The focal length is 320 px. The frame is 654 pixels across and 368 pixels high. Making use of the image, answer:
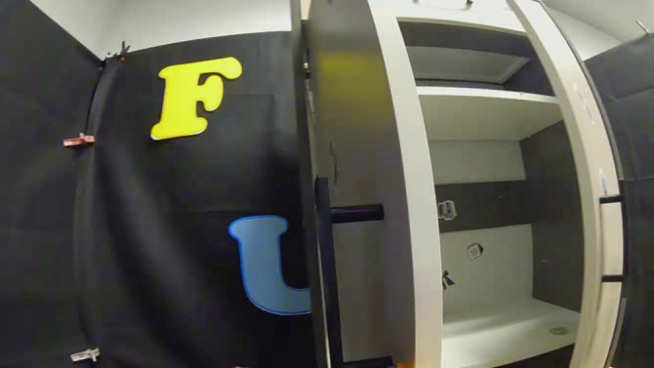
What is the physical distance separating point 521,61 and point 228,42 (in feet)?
3.06

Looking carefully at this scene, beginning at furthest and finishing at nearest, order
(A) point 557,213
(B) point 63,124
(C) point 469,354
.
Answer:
1. (B) point 63,124
2. (A) point 557,213
3. (C) point 469,354

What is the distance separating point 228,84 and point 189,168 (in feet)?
1.13

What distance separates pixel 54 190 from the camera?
61.9 centimetres

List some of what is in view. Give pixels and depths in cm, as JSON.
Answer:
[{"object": "cabinet", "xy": [498, 327], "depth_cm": 48.2}]

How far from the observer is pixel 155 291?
0.76 metres

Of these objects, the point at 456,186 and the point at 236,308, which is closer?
the point at 456,186

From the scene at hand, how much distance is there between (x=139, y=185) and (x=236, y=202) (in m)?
0.31

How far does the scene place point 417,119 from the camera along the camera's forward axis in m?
0.15

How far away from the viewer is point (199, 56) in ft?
3.15

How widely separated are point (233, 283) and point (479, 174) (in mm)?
741

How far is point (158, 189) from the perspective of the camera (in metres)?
0.83

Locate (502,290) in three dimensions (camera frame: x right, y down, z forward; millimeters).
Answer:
(429, 277, 629)

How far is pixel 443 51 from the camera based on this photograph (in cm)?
56.3

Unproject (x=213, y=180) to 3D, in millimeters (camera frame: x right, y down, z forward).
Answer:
(-334, -19, 879)

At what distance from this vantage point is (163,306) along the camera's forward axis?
0.76m

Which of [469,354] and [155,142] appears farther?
[155,142]

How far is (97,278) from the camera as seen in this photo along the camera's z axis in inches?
27.36
